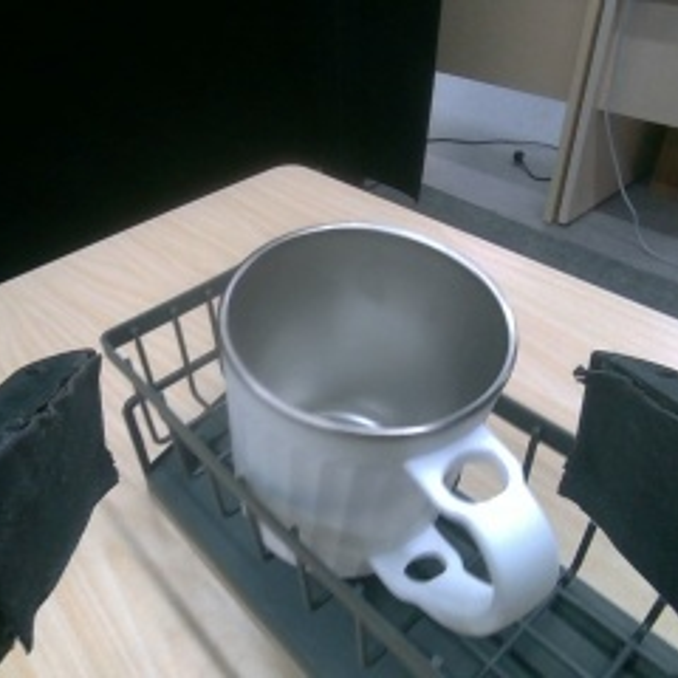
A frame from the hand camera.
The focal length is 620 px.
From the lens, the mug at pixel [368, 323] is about 9 in away.
